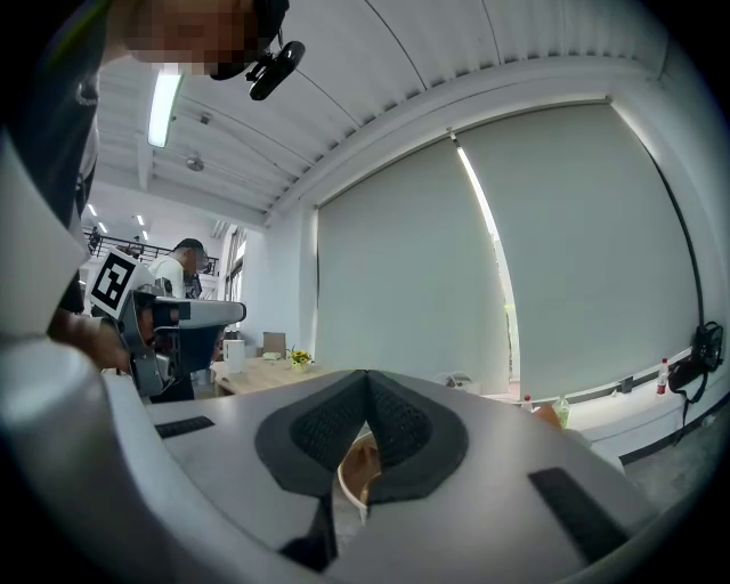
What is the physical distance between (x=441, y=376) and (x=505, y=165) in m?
1.530

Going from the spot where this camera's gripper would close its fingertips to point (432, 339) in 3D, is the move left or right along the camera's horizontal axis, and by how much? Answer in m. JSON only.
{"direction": "right", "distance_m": 0.461}

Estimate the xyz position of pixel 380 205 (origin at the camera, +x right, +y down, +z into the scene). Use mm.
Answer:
(121, -732, 1496)

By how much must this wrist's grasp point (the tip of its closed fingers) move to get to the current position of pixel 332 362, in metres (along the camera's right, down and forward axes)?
(-0.343, 0.719, 1.540)

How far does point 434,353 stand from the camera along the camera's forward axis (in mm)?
1105

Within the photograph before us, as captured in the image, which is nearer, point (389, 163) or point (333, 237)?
point (389, 163)

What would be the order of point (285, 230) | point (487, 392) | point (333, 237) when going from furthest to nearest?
1. point (285, 230)
2. point (333, 237)
3. point (487, 392)

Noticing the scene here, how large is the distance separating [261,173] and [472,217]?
239.1cm

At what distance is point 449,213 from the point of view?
1127 millimetres

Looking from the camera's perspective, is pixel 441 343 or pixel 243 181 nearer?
pixel 441 343

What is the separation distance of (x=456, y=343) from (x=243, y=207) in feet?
10.918

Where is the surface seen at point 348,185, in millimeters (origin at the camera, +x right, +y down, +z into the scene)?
(-207, -1115, 1755)

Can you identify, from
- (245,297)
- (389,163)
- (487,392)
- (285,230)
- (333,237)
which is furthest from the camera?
(245,297)

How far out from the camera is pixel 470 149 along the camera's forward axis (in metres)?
1.008

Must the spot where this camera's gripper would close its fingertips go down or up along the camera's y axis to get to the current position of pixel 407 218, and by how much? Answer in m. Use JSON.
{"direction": "up", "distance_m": 0.597}

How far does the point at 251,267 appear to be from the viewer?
291.2 cm

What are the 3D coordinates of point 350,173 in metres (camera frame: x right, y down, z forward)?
(-0.172, -1.179, 1.631)

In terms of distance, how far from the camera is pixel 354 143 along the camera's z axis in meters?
1.402

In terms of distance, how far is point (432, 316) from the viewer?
1.142 m

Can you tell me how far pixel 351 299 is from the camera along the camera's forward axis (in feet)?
5.172

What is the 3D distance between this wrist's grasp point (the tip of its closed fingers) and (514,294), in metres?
1.098

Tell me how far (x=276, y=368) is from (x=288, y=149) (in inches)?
86.28

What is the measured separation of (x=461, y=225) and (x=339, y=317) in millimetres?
1307

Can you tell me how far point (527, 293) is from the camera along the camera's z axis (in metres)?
0.767

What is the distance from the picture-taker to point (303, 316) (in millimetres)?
1718

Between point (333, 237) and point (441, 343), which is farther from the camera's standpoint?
point (333, 237)

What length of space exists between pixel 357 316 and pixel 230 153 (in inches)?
90.24
